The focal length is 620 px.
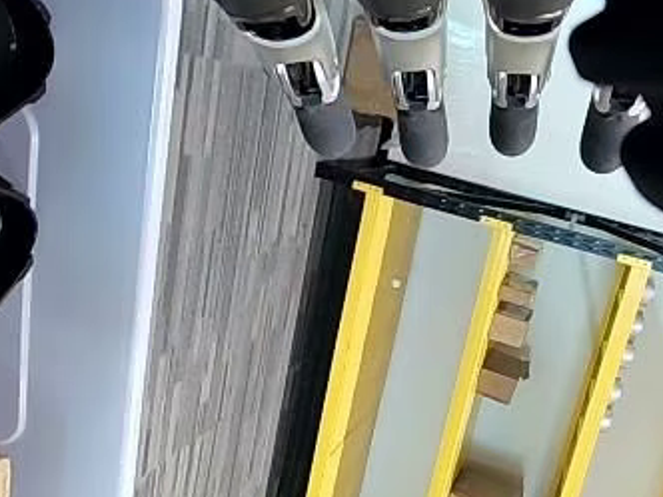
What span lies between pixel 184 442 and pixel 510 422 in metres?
0.720

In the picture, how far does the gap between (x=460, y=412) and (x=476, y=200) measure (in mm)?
436

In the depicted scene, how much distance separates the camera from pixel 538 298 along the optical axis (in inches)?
52.99

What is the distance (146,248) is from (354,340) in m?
0.936

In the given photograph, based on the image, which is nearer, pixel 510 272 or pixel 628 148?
pixel 628 148

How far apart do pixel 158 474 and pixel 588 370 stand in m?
0.892

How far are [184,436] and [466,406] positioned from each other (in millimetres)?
525

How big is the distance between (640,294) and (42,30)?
101.0 cm

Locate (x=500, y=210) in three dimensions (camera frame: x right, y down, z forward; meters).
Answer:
(0.352, -0.081, 1.279)

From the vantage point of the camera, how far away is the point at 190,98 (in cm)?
97.6

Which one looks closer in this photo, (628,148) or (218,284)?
(628,148)

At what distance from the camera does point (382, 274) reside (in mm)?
1347

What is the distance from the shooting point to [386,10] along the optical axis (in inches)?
5.35

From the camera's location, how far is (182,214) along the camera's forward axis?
101.7 centimetres

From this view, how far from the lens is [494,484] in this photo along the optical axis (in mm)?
1361

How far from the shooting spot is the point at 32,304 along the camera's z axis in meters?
0.412

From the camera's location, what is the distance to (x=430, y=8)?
0.141 meters

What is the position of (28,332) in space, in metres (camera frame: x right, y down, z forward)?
(-0.176, 0.052, 0.416)

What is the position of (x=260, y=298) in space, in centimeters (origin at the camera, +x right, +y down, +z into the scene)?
(-13.4, 10.0, 128.3)

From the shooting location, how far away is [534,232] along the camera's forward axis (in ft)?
3.755

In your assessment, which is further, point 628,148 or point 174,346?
point 174,346
